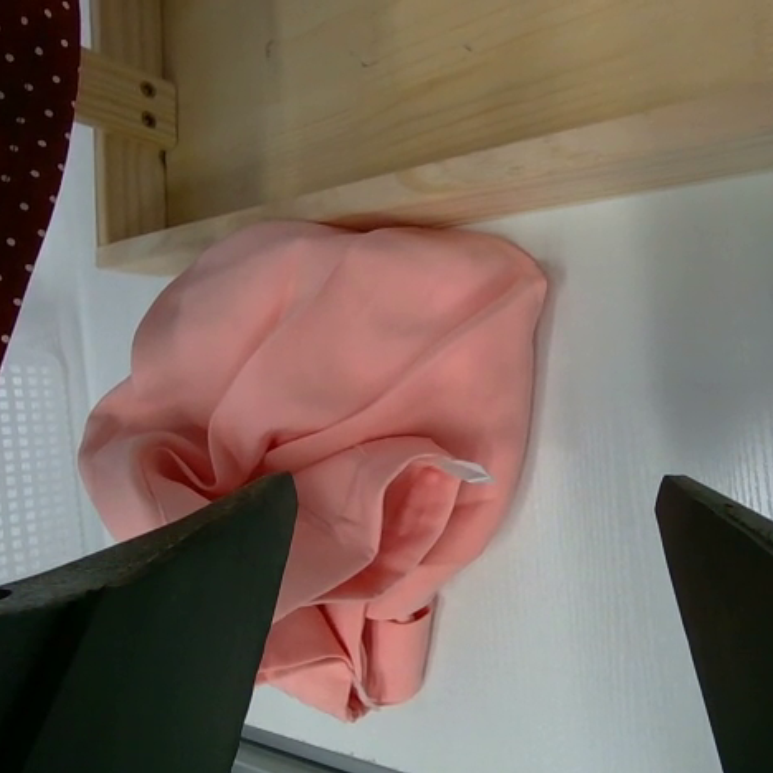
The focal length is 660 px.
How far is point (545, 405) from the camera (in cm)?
33.7
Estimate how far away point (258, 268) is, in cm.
33.8
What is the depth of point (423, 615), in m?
0.368
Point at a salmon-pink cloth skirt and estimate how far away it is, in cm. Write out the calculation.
Position in the image: (350, 362)
Endpoints: (135, 340), (500, 519)
Size in pixels = sqrt((500 - 135)^2 + (519 - 340)^2) = 407 px
Physical size ≈ 22.5 cm
Depth = focal length * physical size / size in pixels = 660 * 22.5 / 407 = 36.5 cm
